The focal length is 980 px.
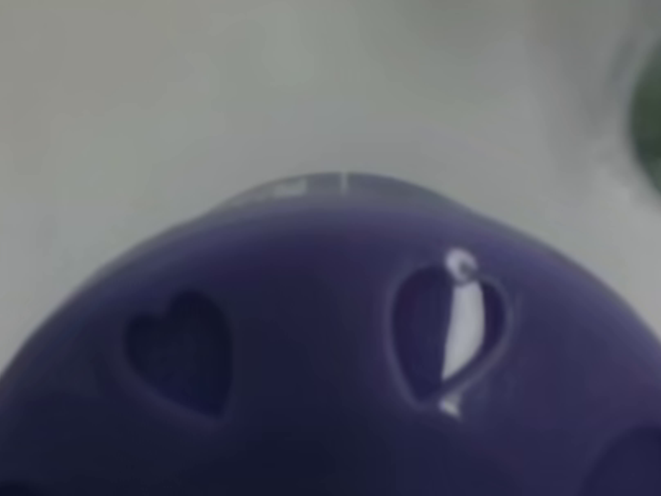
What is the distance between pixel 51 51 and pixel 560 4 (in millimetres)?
165

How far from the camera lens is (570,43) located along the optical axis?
32.1 centimetres

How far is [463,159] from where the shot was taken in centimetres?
32.3

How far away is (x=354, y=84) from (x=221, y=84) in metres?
0.043

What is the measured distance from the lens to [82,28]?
32.2cm

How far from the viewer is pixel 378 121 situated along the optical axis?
32.3cm

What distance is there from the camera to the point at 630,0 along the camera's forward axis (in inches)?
12.62

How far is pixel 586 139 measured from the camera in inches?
12.70

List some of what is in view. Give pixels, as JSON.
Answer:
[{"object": "purple lid", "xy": [339, 446]}]

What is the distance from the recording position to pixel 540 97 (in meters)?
0.322

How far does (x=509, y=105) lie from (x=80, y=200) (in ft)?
0.469

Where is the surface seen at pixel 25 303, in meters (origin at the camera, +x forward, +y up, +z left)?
(0.322, -0.018, 0.100)

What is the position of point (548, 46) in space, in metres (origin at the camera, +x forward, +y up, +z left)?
(0.321, 0.065, -0.070)

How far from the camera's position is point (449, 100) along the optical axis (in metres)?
0.323

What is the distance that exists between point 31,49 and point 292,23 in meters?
0.085
